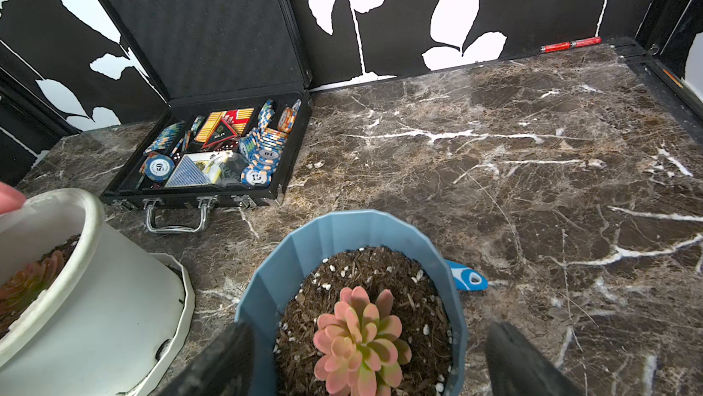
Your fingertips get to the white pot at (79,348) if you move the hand 226 mm left, 130 mm down and 79 mm forward.
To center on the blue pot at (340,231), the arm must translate left.
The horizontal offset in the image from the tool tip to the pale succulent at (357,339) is 6 mm left.
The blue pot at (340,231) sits 220 mm from the camera.
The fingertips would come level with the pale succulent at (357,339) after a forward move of 52 mm.
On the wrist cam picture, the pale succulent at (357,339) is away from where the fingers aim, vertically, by 78 mm down.
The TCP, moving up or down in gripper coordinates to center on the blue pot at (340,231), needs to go 50 mm down.
